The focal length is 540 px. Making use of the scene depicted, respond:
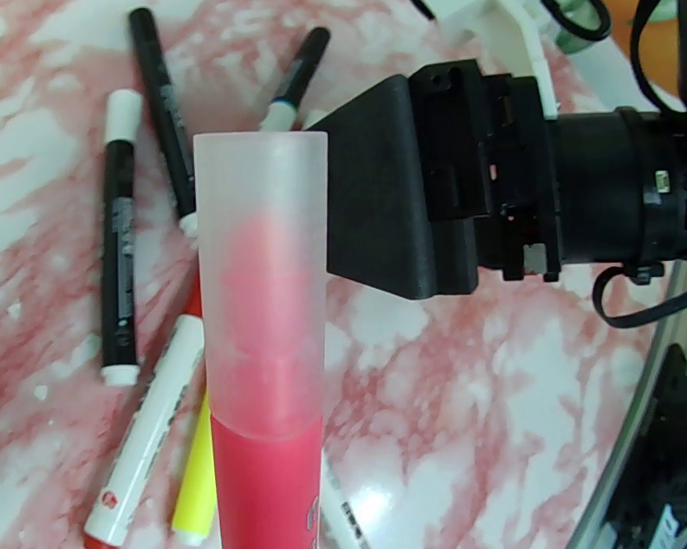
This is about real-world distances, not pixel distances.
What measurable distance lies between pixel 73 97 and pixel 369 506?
0.830 feet

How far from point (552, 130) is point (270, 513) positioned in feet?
0.501

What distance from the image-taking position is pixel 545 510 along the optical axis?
300mm

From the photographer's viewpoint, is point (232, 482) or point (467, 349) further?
point (467, 349)

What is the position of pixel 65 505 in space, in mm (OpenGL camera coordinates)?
(-109, -91, -182)

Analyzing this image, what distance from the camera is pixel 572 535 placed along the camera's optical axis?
307 millimetres

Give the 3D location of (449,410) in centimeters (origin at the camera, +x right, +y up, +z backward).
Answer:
(5.9, -7.3, -28.6)

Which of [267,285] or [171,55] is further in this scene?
[171,55]

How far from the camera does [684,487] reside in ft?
1.251

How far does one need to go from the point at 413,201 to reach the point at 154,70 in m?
0.183

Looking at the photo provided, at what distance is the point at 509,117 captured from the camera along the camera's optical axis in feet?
0.496

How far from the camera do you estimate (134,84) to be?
26.1 centimetres

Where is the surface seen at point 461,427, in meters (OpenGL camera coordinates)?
(0.066, -0.082, -0.287)

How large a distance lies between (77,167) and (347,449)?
187 mm

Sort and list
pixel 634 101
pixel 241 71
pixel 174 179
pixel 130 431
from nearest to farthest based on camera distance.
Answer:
pixel 130 431, pixel 174 179, pixel 241 71, pixel 634 101

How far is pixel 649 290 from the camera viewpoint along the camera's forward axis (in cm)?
44.3

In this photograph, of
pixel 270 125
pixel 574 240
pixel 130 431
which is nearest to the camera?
pixel 574 240

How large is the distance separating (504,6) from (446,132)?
0.078 m

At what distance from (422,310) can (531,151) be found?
0.524ft

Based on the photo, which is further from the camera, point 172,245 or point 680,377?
point 680,377

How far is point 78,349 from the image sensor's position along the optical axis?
0.676 ft

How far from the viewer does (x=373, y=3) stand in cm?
38.0

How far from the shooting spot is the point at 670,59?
471 millimetres
